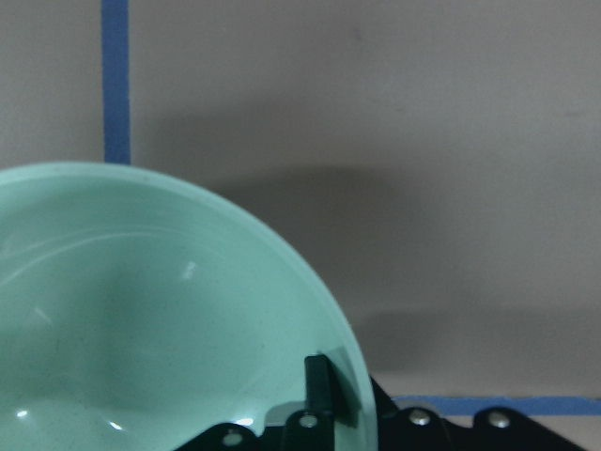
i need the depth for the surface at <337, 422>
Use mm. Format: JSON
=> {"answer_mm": 125}
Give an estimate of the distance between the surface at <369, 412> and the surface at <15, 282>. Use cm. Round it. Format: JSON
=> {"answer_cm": 14}
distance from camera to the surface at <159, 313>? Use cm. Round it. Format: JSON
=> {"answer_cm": 18}
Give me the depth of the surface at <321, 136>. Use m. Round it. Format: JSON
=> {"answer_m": 0.17}
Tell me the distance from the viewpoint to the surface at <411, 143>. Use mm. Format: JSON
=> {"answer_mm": 172}
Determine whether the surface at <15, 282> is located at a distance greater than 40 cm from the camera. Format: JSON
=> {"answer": false}
